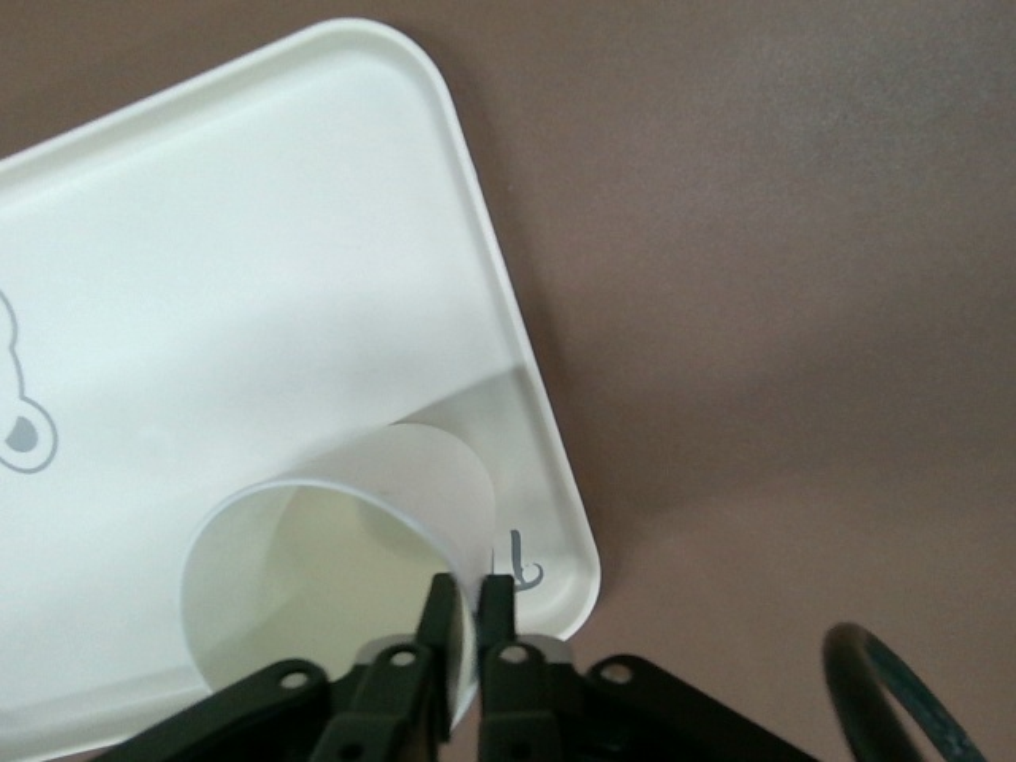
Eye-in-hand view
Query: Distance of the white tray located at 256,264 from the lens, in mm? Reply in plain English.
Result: I'd estimate 208 mm.
